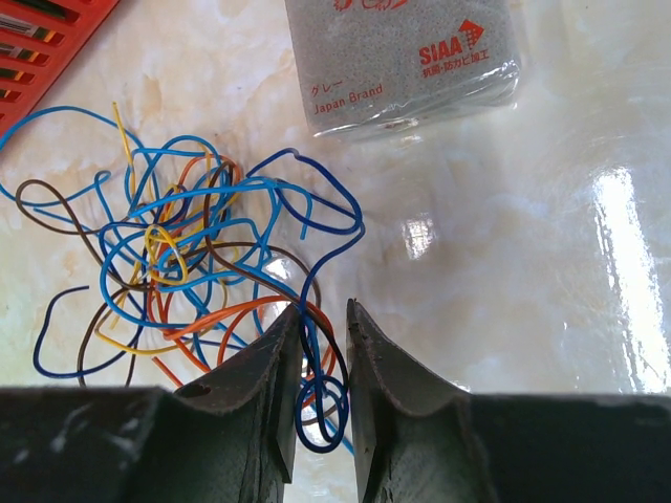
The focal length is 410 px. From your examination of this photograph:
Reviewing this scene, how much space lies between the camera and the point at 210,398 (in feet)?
0.22

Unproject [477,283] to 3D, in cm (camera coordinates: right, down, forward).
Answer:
(5.3, 1.1, 15.4)

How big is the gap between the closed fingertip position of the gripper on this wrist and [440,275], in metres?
0.05

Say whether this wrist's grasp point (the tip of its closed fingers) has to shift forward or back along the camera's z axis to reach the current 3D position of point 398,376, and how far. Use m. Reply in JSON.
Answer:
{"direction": "back", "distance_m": 0.066}

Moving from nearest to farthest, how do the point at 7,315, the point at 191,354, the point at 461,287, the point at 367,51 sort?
1. the point at 367,51
2. the point at 461,287
3. the point at 191,354
4. the point at 7,315

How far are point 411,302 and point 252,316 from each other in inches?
3.04

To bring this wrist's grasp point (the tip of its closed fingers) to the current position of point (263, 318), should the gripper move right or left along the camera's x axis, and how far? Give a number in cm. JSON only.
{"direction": "left", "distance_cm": 3.0}

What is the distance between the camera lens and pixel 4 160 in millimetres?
255

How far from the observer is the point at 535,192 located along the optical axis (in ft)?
0.47

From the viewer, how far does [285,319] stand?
0.12 metres

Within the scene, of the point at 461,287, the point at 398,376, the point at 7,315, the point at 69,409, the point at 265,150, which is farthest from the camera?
the point at 7,315

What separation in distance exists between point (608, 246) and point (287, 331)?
110 mm

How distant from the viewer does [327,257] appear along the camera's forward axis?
17.7 cm

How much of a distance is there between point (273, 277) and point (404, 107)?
0.313ft

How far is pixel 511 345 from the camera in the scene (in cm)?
15.2

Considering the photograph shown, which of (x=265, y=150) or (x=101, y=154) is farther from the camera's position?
(x=101, y=154)

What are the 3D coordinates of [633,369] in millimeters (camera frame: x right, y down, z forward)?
(101, 39, 137)

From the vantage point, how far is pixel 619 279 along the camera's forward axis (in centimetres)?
13.6

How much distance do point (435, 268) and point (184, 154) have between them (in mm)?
132

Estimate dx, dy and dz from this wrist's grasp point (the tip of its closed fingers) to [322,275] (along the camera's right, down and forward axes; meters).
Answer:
(-0.002, -0.011, 0.030)

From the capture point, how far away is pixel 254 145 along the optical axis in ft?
0.61

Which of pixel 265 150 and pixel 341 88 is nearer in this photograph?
pixel 341 88

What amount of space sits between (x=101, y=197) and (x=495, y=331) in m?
0.21

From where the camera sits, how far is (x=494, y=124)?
146 millimetres

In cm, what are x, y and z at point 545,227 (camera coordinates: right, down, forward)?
(7.4, -1.0, 14.3)

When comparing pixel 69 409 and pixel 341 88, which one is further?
pixel 341 88

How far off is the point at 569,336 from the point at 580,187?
0.05 metres
